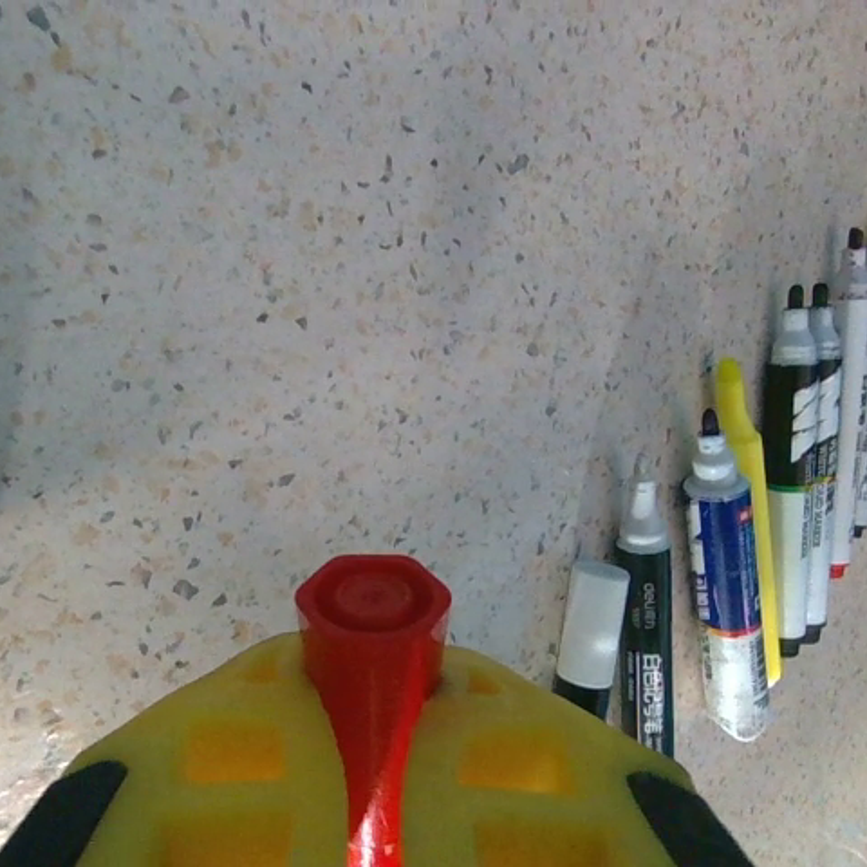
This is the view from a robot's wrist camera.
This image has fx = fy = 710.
[request] Would the red cap located at column 374, row 609 need a longer hook than the white cap located at column 595, row 605 to pull it in to the camera?
[reply] no
[request] A person facing the same way as the camera: which side of the white cap located at column 595, row 605 is the red cap located at column 374, row 609 on for them, left or right?
[reply] left
[request] A gripper sweeps horizontally across the image from the left edge to the right edge. Which does it pass first, the red cap located at column 374, row 609 or the white cap located at column 595, row 605?
[reply] the red cap
[request] Would the red cap located at column 374, row 609 need a longer hook than the white cap located at column 595, row 605 to pull it in to the camera?
[reply] no
